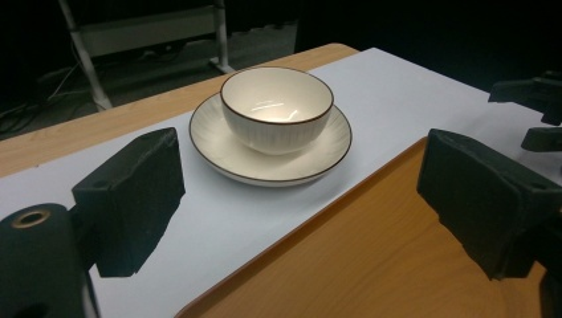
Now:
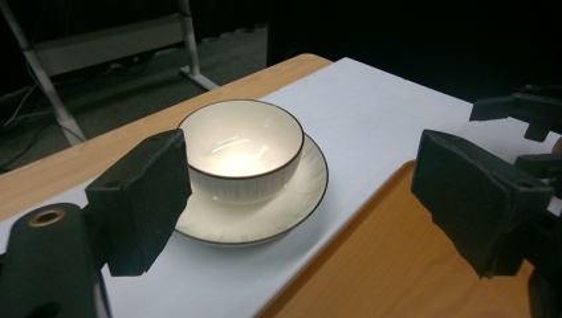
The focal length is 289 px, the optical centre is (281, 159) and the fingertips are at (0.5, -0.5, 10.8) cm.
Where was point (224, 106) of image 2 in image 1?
[263, 72]
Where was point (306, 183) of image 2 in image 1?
[331, 145]
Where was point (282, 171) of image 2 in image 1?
[312, 124]
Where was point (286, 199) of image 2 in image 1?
[312, 157]
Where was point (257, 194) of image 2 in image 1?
[289, 143]
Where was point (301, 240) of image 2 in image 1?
[323, 190]
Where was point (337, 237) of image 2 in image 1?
[355, 190]
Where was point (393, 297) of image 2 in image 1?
[402, 240]
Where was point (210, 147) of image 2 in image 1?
[247, 107]
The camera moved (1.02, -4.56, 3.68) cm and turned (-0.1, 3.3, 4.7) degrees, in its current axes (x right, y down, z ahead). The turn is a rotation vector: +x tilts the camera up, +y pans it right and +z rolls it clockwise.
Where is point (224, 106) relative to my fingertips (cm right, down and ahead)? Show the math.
Same point in image 1: (263, 72)
Lens distortion: small
Without the rotation = (263, 72) rotated by (0.1, -3.3, -4.7) degrees = (239, 73)
Parallax in y = 73 - 106 = -33 px
Pixels from centre = 73 - 159 = -86 px
Depth = (focal length * move down - pixels from centre * move ahead) / parallax = (289 * (-4.56) - (-86) * 3.68) / (-33) = (-1317.84 - (-316.48)) / (-33) = -1001.36 / (-33) = 30.3 cm
Right of the camera = (x - centre x) * depth / focal length = (224 - 281) * 30.3 / 289 = -6.0 cm
Down from the camera = (y - centre y) * depth / focal length = (106 - 159) * 30.3 / 289 = -5.6 cm
From the fingertips = (right, down, depth) - fingertips = (-6.0, -5.6, 30.3) - (0.5, -0.5, 10.8) = (-6.5, -5.1, 19.5) cm
If I closed now, would that point be between the fingertips? no
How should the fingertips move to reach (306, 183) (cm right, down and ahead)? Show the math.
Same point in image 1: (331, 145)
Lens distortion: small
Without the rotation = (331, 145) rotated by (0.1, -3.3, -4.7) degrees = (313, 141)
Parallax in y = 141 - 183 = -42 px
Pixels from centre = 141 - 159 = -18 px
Depth = (focal length * move down - pixels from centre * move ahead) / parallax = (289 * (-4.56) - (-18) * 3.68) / (-42) = (-1317.84 - (-66.24)) / (-42) = -1251.6 / (-42) = 29.8 cm
Right of the camera = (x - centre x) * depth / focal length = (306 - 281) * 29.8 / 289 = 2.6 cm
Down from the camera = (y - centre y) * depth / focal length = (183 - 159) * 29.8 / 289 = 2.5 cm
From the fingertips = (right, down, depth) - fingertips = (2.6, 2.5, 29.8) - (0.5, -0.5, 10.8) = (2.1, 3.0, 19.0) cm
If I closed now, would that point be between the fingertips? no
